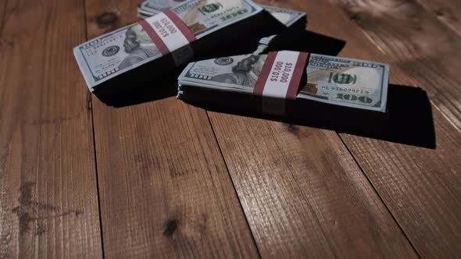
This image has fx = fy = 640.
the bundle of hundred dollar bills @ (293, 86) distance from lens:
460 mm.
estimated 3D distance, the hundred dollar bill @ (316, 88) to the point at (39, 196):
207 mm.
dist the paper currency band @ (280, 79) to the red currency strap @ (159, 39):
107 mm.
